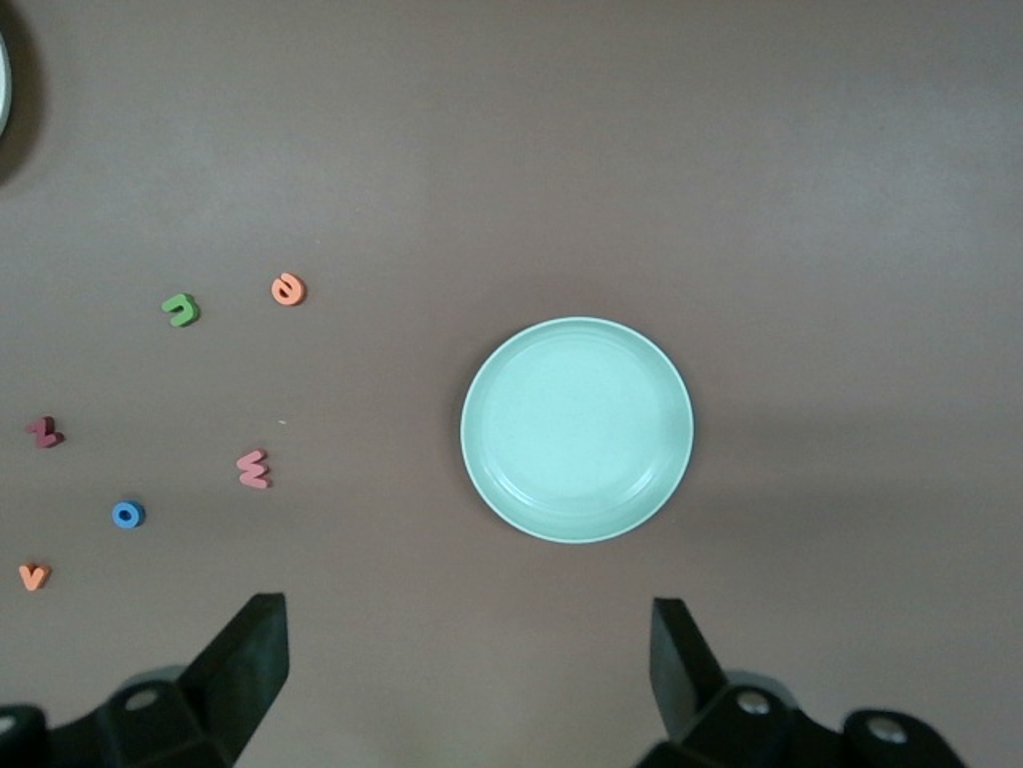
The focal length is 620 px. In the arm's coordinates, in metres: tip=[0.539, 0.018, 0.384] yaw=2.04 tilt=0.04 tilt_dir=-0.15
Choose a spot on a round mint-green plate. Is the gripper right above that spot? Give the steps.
Round mint-green plate: at (577, 415)
Where the gripper would land: (508, 390)
Offset right in the picture ≈ 0.060 m
Offset up in the picture ≈ -0.024 m
Picture right, in the arm's axes = (cos(yaw), sin(yaw)) = (cos(2.04), sin(2.04)) = (-0.452, 0.892)
Picture up, in the arm's axes = (-sin(yaw), cos(yaw)) = (-0.892, -0.452)
Move = offset right × picture right + offset up × picture up = 0.060 × (-0.452, 0.892) + (-0.024) × (-0.892, -0.452) = (-0.006, 0.064) m
New position = tip + move = (0.539, 0.018) + (-0.006, 0.064) = (0.533, 0.082) m
Length of the move = √((-0.006)² + 0.064²) = 0.064 m
Lined up (within 0.02 m)? 0.064 ≥ 0.02, so no
